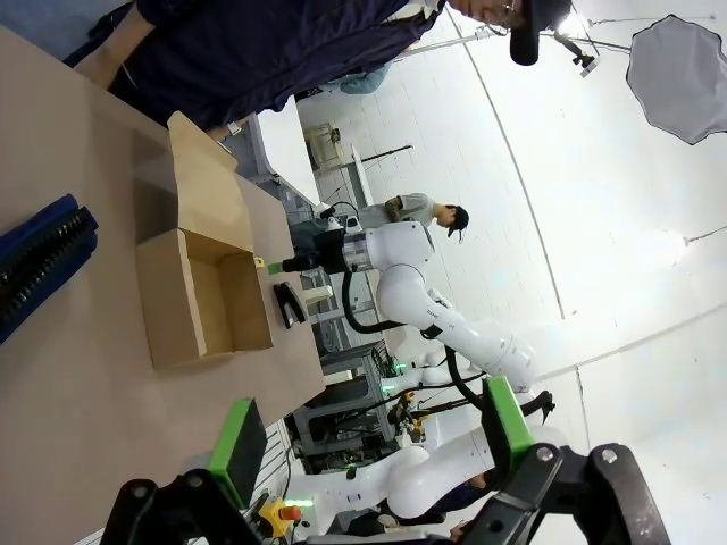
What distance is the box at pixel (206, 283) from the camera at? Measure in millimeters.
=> 715
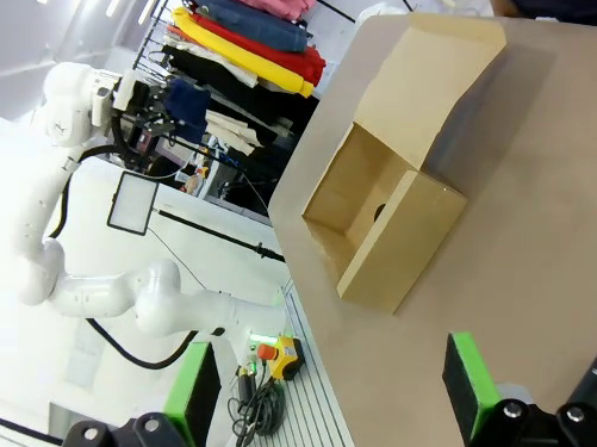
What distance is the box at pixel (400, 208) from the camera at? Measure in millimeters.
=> 472
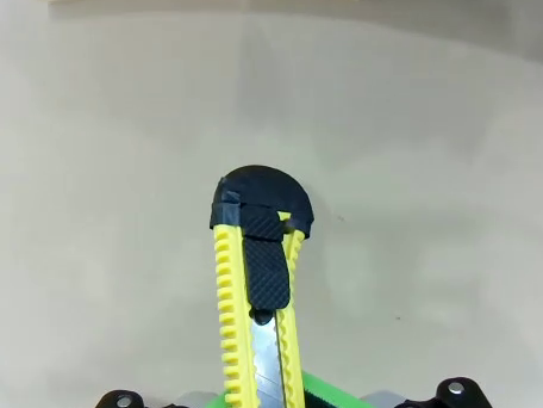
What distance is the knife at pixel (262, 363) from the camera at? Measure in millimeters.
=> 109
